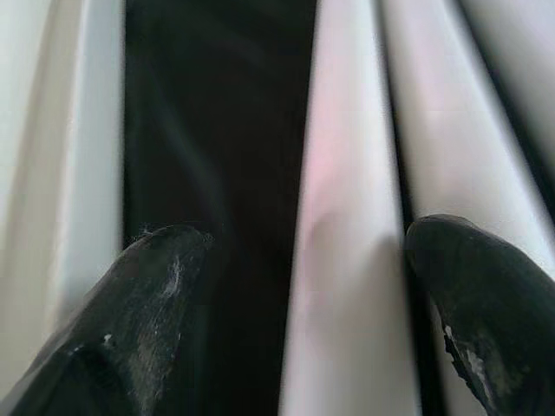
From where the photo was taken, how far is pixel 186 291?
0.276 feet

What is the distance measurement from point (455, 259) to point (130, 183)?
0.371ft

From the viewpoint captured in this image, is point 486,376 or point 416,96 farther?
point 416,96

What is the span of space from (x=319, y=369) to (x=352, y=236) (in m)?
0.037

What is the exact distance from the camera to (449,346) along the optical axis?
3.44 inches

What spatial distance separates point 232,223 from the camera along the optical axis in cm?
12.2

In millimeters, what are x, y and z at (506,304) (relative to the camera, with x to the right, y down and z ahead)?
(41, 18, 62)

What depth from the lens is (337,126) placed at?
120 millimetres

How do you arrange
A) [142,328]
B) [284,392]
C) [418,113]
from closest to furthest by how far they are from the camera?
1. [142,328]
2. [284,392]
3. [418,113]

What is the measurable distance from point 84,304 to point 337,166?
0.080 meters

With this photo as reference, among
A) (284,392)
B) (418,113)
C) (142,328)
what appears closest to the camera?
(142,328)

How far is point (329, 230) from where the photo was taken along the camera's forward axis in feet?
0.341

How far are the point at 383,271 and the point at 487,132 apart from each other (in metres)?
0.059

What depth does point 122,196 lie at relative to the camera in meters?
0.131

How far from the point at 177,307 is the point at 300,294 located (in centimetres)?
3.5

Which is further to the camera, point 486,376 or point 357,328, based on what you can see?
point 357,328

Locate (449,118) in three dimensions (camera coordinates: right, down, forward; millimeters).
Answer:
(58, -28, 117)

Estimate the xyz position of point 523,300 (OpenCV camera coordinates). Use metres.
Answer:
(0.043, 0.017, 0.061)

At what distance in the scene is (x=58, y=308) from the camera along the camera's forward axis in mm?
88

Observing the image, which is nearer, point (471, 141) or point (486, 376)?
point (486, 376)

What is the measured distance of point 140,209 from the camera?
0.419 ft

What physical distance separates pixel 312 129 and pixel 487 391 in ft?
0.295

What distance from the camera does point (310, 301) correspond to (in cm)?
9.5
